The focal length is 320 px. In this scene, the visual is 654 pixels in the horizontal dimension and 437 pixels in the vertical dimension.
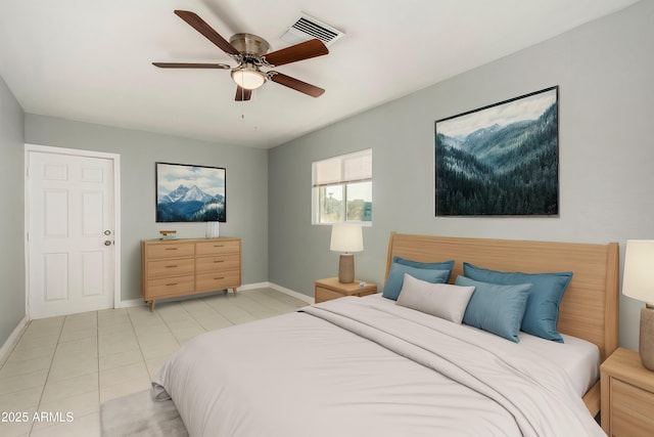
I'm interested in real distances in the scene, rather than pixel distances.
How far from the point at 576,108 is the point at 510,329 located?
1.56m

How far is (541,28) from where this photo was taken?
220cm

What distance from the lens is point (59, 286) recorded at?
4238 millimetres

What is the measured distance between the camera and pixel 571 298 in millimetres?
2152

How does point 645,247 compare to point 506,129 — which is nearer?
point 645,247

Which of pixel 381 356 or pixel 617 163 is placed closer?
pixel 381 356

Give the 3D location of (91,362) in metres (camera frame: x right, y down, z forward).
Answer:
(-2.12, 1.30, 2.88)

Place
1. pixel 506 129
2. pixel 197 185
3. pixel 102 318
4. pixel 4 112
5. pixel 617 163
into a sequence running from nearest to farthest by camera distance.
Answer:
1. pixel 617 163
2. pixel 506 129
3. pixel 4 112
4. pixel 102 318
5. pixel 197 185

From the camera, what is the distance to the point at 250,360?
1.65 meters

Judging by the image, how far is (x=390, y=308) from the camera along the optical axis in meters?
2.39

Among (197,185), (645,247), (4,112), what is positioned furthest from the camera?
(197,185)

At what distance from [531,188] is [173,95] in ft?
11.5

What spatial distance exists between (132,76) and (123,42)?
0.62m

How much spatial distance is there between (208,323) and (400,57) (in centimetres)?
358

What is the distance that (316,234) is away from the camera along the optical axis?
478 centimetres

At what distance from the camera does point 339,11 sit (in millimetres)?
2020

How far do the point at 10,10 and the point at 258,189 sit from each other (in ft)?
13.3

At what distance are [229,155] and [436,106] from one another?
12.3 feet

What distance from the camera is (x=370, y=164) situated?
12.9 ft

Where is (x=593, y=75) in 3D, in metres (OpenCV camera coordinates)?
(1.77, -0.95, 2.12)

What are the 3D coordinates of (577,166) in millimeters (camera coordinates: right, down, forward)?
(1721, -357, 2193)

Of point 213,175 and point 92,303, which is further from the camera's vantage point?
point 213,175

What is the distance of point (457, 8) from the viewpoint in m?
1.99
